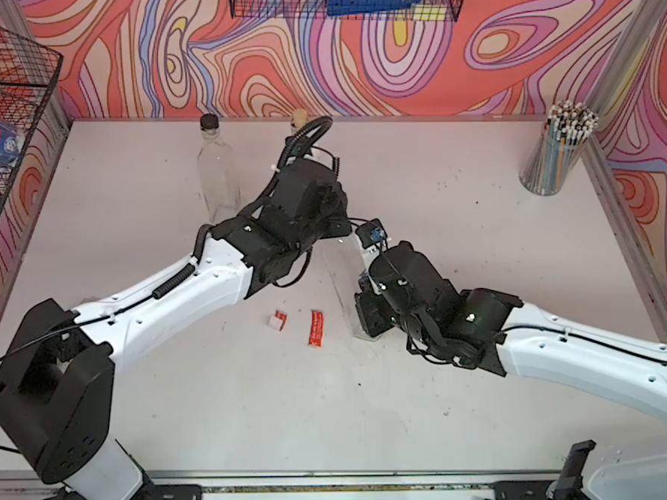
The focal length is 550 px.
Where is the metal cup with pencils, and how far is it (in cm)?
(566, 128), 96.8 cm
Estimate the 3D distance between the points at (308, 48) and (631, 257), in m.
0.74
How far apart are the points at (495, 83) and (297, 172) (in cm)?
73.8
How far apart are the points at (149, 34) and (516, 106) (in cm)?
82.1
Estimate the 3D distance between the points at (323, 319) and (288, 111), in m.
0.51
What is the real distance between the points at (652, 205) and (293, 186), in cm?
81.2
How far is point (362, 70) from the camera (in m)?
1.18
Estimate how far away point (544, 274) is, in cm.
98.8
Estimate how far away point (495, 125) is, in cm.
126.1
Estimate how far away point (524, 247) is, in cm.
102.8
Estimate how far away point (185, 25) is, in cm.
108.9
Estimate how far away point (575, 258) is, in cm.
101.5
